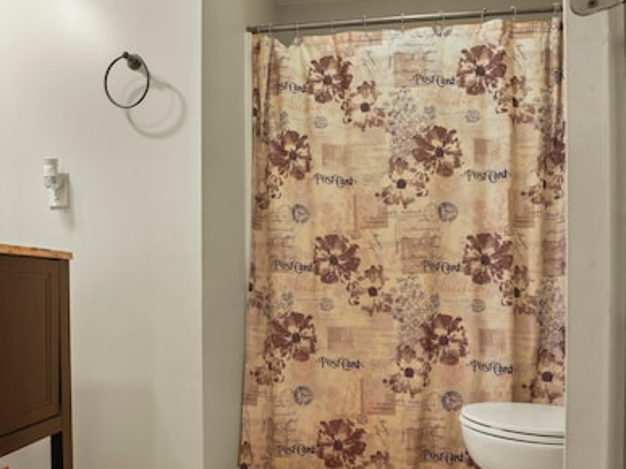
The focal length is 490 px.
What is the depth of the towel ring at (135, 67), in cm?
157.5
